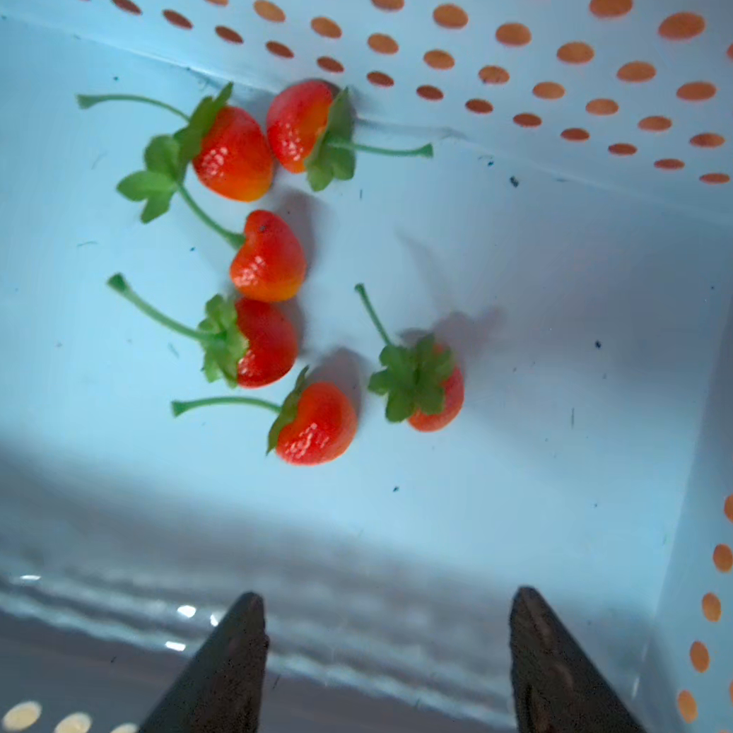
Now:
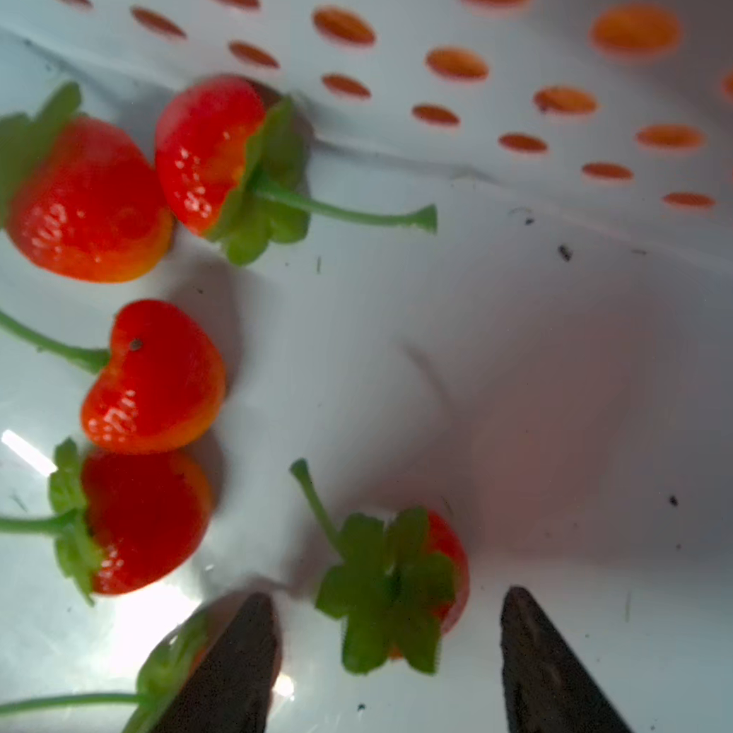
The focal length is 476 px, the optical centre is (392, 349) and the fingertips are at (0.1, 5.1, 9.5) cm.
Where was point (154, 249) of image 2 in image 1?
[266, 182]
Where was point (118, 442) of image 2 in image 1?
[252, 286]
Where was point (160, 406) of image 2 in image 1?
[275, 265]
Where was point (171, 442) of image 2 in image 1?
[279, 295]
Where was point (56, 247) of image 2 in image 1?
[220, 173]
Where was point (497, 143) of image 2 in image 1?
[464, 108]
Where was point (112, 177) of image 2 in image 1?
[248, 137]
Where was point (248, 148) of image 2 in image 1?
[325, 117]
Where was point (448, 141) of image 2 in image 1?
[437, 111]
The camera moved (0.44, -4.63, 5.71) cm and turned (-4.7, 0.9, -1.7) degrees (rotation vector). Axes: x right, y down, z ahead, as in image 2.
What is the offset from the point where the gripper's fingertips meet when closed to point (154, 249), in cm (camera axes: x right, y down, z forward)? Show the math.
Same point in image 1: (266, 182)
Lens distortion: small, but non-square pixels can throw off triangulation
Depth by eye ≈ 9.1 cm
Right of the camera = (x - centre x) × depth / focal length = (154 - 392) × 9.1 / 476 = -4.5 cm
Down from the camera = (y - centre y) × depth / focal length = (249 - 349) × 9.1 / 476 = -1.9 cm
Offset = (right, down, depth) - fingertips = (-4.5, -1.9, 9.1) - (0.1, 5.1, 9.5) = (-4.6, -7.0, -0.4) cm
Would closing now pinch that exact spot? no
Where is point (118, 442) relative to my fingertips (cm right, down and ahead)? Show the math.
Same point in image 1: (252, 286)
Lens distortion: small
Without the rotation = (252, 286) rotated by (4.7, -0.9, 1.7) degrees = (244, 241)
Shift in y = 241 - 442 = -201 px
Pixels from centre = 241 - 349 = -108 px
Depth = (focal length × move down - pixels from centre × move ahead) / shift = (476 × (-4.63) - (-108) × 5.71) / (-201) = (-2203.88 - (-616.68)) / (-201) = -1587.2 / (-201) = 7.9 cm
Right of the camera = (x - centre x) × depth / focal length = (118 - 392) × 7.9 / 476 = -4.5 cm
Down from the camera = (y - centre y) × depth / focal length = (442 - 349) × 7.9 / 476 = 1.5 cm
Offset = (right, down, depth) - fingertips = (-4.5, 1.5, 7.9) - (0.1, 5.1, 9.5) = (-4.6, -3.6, -1.6) cm
Would closing now pinch that exact spot? no
